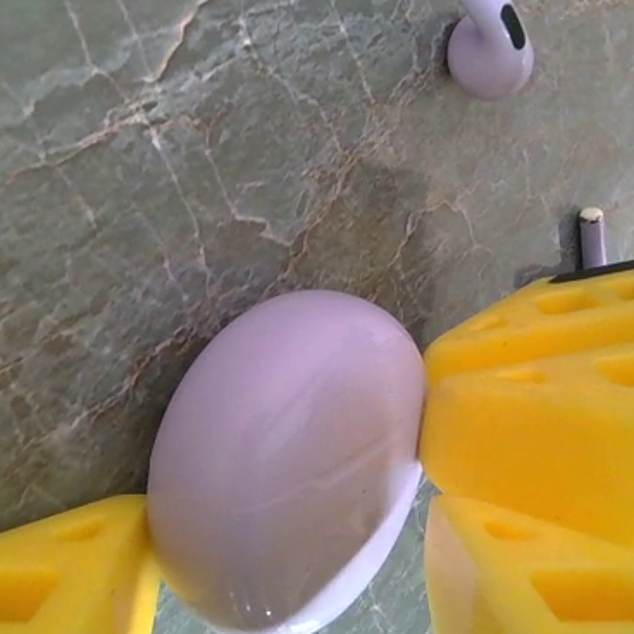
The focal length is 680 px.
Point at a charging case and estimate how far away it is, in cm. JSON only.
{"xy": [288, 464], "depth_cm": 8.0}
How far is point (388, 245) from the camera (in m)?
0.120
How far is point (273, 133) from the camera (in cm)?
9.5
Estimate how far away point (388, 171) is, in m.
0.115
